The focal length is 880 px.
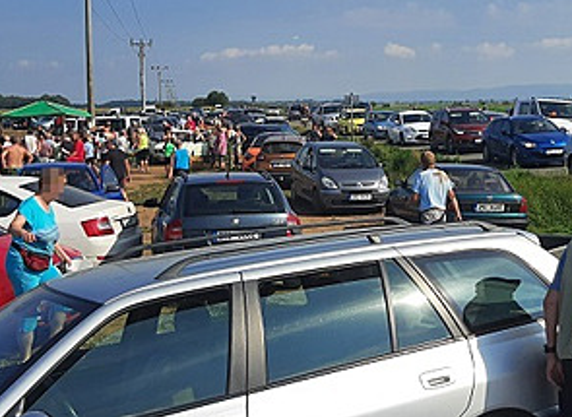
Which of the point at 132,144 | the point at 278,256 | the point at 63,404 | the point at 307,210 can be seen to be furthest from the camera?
the point at 132,144

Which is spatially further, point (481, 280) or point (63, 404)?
point (481, 280)

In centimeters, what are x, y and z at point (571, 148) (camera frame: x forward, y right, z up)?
(2151, 714, 151)

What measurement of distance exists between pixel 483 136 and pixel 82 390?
2803 centimetres

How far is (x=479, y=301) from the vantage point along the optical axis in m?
4.34

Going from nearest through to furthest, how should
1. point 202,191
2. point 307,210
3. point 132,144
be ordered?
point 202,191 → point 307,210 → point 132,144

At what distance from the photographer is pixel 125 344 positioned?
3.72 m

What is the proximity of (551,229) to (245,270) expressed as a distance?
36.2 feet

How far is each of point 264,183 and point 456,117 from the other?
81.2 ft

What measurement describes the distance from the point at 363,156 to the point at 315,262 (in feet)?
52.0

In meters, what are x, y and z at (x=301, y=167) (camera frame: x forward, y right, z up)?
(20.49, 0.38, 0.94)

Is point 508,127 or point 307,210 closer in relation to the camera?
point 307,210

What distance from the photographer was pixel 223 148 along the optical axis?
3091cm

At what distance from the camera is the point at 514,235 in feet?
15.3

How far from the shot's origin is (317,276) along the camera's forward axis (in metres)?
4.06

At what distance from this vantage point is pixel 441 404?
3.97m

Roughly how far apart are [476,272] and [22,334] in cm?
217

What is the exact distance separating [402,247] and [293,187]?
16.9m

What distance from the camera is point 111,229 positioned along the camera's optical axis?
1138 centimetres

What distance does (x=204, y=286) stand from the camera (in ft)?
12.7

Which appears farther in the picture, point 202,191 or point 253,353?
point 202,191

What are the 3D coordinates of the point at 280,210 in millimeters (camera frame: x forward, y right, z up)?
(10402, -59, -24)

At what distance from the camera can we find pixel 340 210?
18837 mm
